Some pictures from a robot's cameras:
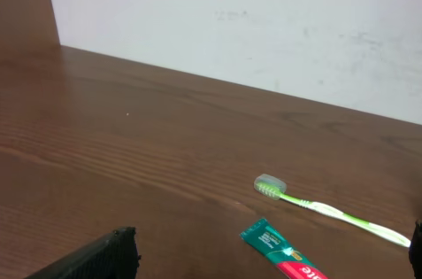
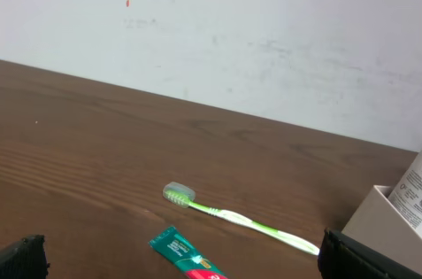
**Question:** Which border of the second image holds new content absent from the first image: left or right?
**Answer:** right

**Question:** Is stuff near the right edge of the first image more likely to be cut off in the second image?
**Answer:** no

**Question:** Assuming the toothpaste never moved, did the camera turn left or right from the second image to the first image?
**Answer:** left

